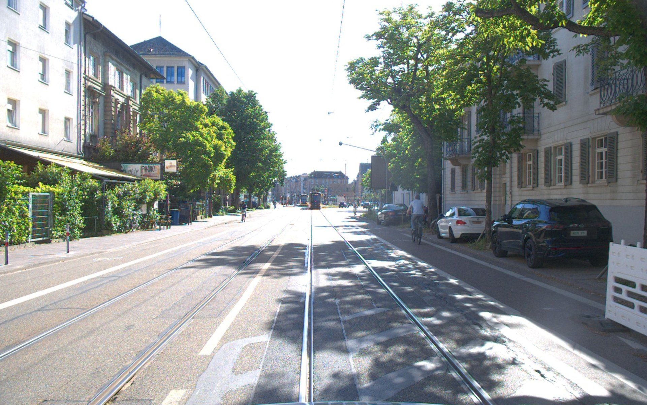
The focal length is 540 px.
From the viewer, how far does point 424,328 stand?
6.74m

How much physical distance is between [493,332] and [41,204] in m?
18.7

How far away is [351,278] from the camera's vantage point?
10.9 metres

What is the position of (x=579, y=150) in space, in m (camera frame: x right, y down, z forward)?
(9.99, -1.84, 21.73)

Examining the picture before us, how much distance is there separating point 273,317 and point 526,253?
28.5ft

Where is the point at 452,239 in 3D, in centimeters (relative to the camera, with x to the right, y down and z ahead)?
(478, 149, 2108)

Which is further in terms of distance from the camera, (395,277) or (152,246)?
(152,246)

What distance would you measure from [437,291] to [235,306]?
11.7ft

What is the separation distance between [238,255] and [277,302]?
726cm

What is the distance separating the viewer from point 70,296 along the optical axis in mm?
8906

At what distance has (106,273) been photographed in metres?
11.8

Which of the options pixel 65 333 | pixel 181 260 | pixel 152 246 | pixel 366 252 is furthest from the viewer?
pixel 152 246

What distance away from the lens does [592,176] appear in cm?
2071

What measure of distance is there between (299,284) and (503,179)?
23029 mm

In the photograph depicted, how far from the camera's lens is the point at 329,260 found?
1444 cm

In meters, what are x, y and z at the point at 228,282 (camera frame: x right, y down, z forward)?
(-1.91, 1.52, 10.37)

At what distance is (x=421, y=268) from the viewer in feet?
42.2

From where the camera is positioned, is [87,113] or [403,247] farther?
[87,113]

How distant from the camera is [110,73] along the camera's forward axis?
4102 cm

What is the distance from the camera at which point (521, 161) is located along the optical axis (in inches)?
1083

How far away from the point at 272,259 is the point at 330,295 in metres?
5.86

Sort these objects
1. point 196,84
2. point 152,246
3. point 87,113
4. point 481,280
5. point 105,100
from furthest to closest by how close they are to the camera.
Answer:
point 196,84 > point 105,100 > point 87,113 > point 152,246 > point 481,280

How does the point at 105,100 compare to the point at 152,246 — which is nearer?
the point at 152,246
